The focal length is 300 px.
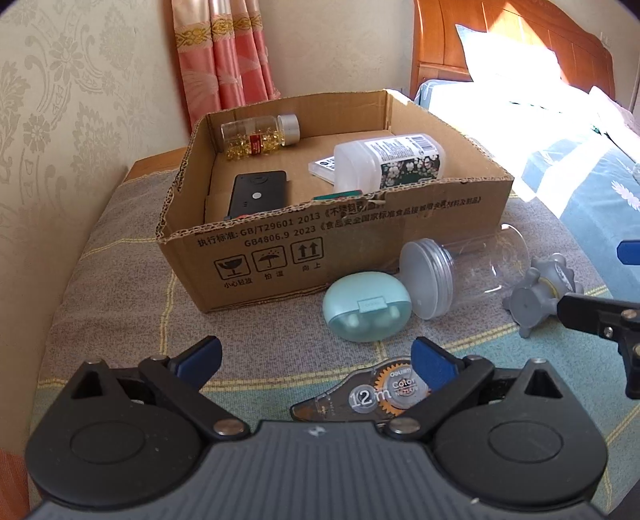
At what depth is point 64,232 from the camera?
244mm

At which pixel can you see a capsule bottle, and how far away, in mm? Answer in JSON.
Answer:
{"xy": [260, 134], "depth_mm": 315}

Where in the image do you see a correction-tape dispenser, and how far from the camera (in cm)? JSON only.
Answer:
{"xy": [372, 394], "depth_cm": 16.3}

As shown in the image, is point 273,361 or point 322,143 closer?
point 273,361

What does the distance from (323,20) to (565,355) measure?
141.5cm

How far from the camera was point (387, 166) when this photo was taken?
19.9cm

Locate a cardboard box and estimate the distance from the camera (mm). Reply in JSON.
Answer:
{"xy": [280, 256], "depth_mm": 183}

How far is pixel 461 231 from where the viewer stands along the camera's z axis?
0.675ft

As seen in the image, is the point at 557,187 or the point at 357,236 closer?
the point at 357,236

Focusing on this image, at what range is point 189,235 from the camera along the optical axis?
0.505 feet

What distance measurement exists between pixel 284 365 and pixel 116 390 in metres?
0.13

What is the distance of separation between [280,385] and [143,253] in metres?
0.18

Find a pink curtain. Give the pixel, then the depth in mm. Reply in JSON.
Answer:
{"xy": [224, 52], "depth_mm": 612}

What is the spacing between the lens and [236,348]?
194mm

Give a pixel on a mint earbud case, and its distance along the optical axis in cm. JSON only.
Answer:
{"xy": [366, 306], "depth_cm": 18.4}

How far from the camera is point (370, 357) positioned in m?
0.18

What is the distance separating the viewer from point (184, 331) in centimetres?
20.1

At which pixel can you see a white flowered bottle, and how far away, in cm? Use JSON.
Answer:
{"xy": [390, 160], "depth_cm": 19.8}

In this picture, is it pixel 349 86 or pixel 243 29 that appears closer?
pixel 243 29

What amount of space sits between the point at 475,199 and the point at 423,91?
3.926ft

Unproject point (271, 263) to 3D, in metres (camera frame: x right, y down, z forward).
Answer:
(-0.028, -0.003, 0.186)

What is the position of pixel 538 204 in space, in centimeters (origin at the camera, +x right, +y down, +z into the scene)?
(27.1, -7.8, 28.4)

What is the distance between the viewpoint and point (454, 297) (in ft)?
0.59
